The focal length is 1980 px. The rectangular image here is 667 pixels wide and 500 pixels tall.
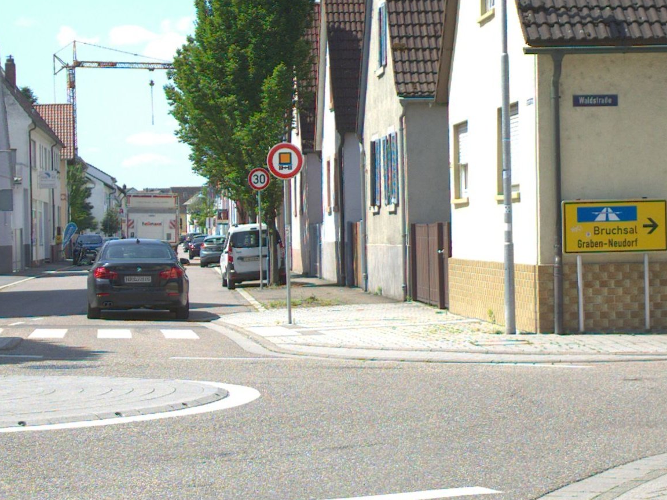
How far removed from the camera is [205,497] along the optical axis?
1092 centimetres

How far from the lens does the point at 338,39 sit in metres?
57.6

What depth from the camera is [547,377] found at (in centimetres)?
1901

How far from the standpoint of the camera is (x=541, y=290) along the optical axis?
2645 centimetres

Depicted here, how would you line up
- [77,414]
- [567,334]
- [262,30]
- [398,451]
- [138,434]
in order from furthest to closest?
[262,30], [567,334], [77,414], [138,434], [398,451]

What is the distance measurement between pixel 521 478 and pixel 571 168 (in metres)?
14.8

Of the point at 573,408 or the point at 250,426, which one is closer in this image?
the point at 250,426

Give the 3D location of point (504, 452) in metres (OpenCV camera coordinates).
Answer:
(1.11, 1.31, 12.95)

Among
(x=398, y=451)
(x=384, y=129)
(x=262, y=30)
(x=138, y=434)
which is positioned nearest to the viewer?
(x=398, y=451)

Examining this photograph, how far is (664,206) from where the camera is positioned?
26047 mm

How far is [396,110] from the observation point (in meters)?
44.4

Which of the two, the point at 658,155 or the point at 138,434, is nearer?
the point at 138,434

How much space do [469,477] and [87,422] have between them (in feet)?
12.7

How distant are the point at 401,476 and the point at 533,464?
3.07 ft

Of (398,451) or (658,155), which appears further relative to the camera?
(658,155)

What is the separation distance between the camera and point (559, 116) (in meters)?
26.2

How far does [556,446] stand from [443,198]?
26678 millimetres

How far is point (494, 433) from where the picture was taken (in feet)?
46.4

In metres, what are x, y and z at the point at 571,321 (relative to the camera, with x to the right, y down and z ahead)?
(3.12, 0.94, 26.15)

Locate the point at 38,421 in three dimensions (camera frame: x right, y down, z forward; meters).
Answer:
(-2.16, 1.25, 14.46)

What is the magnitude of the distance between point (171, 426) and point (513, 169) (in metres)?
15.6

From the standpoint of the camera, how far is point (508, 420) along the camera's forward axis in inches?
586

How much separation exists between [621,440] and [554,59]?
13154mm
